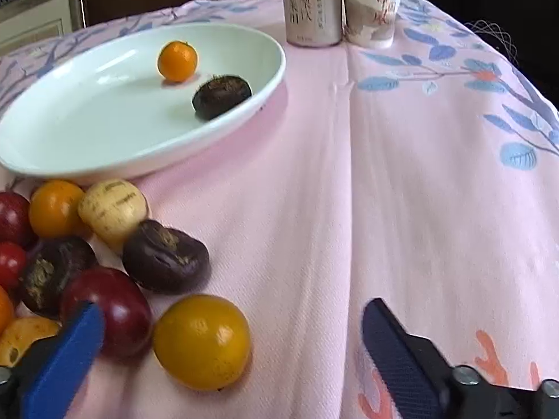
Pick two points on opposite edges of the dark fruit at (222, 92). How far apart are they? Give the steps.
Actual size ≈ 4.2 cm
Endpoints: (194, 109), (245, 80)
Apparent size = √((245 − 194)² + (109 − 80)²) = 59 px
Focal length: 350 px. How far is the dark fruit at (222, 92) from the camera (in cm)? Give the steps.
Distance from the camera = focal length × actual size ÷ apparent size = 350 × 4.2 ÷ 59 = 24.9 cm
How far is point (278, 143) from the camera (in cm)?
23.1
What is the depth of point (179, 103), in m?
0.28
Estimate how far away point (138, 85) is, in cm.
31.9
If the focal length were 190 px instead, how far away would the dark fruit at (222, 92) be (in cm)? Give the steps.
Distance from the camera = focal length × actual size ÷ apparent size = 190 × 4.2 ÷ 59 = 13.5 cm
